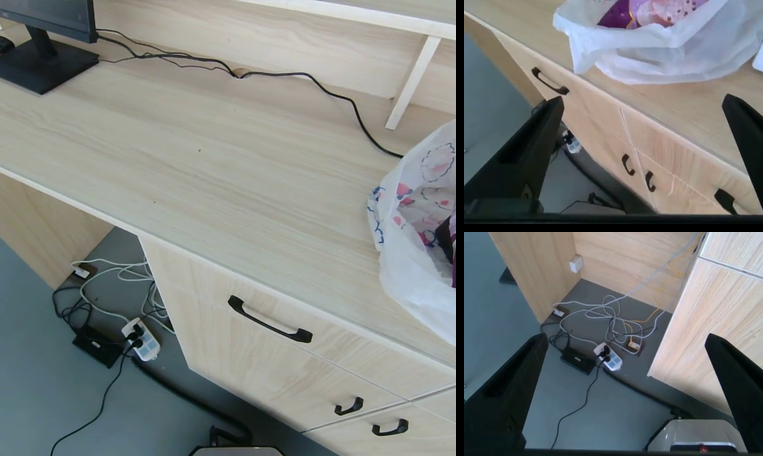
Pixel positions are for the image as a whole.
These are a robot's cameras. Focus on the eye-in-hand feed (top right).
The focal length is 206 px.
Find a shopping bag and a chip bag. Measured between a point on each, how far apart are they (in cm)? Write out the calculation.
Shopping bag: at (681, 48), depth ≈ 22.1 cm
Chip bag: at (642, 10), depth ≈ 21.3 cm
Gap across the image ≈ 5.6 cm
Depth gap = 22.1 − 21.3 = 0.8 cm
Distance = √(gap across the image² + depth gap²) = √(5.6² + 0.8²) = 5.7 cm
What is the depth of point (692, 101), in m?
0.255
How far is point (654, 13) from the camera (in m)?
0.205
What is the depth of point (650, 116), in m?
0.254
